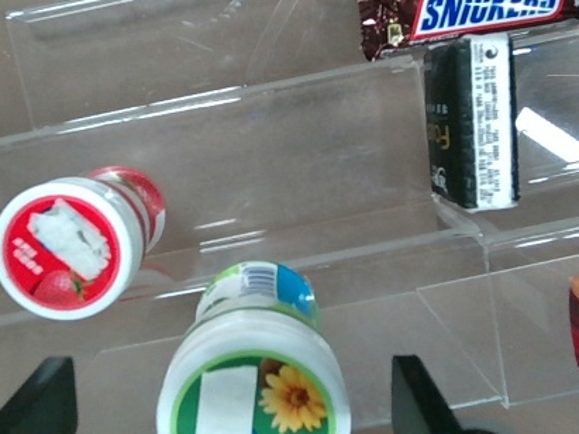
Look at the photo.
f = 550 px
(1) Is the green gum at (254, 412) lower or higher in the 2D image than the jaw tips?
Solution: lower
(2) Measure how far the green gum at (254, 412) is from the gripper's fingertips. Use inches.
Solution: approx 0.6 in
